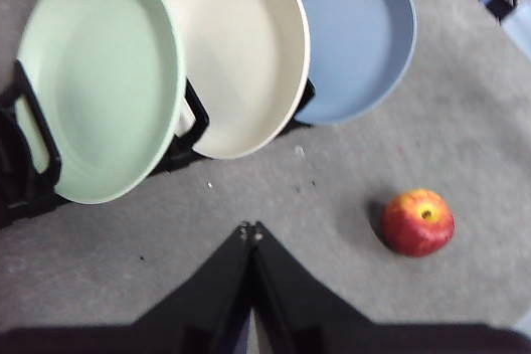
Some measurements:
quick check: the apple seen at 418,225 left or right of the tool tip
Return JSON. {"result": "right"}
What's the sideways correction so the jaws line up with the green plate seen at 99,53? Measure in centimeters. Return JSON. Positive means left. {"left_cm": 13.5}
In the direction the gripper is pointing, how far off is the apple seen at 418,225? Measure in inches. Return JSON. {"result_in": 12.2}
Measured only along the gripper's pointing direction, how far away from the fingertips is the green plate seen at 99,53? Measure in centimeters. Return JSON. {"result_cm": 29.6}
